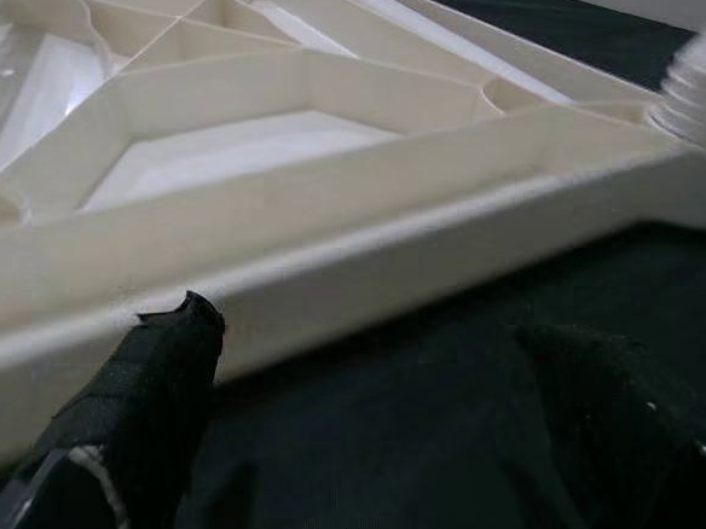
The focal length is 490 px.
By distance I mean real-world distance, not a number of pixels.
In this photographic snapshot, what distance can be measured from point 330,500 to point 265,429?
0.089 feet

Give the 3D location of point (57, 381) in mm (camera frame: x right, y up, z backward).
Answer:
(-67, -26, -110)

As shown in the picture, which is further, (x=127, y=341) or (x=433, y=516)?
(x=433, y=516)

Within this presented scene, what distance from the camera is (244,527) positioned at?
0.11m

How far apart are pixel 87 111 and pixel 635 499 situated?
0.759ft

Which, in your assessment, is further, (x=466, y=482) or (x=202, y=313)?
(x=466, y=482)

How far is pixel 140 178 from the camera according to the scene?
0.21 metres

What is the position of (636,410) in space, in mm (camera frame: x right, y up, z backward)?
(39, -20, -69)

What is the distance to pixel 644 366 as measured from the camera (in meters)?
0.07

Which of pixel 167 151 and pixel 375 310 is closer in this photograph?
pixel 375 310

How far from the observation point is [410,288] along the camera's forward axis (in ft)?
0.48

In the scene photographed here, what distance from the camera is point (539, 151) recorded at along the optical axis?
0.20m

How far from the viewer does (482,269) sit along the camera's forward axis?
16.2 centimetres

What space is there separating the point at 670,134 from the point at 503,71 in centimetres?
9.8

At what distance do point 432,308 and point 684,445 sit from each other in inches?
4.03

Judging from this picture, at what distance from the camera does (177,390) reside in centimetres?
7.6

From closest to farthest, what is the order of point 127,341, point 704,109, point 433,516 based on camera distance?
point 127,341, point 433,516, point 704,109

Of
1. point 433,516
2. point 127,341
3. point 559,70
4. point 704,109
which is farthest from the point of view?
point 559,70

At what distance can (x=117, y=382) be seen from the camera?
68mm

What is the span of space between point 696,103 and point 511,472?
0.16 m

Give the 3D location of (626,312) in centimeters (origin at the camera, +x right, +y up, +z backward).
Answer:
(9.9, -1.7, -18.0)

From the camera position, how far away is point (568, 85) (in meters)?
0.26

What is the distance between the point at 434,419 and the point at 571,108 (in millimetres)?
143
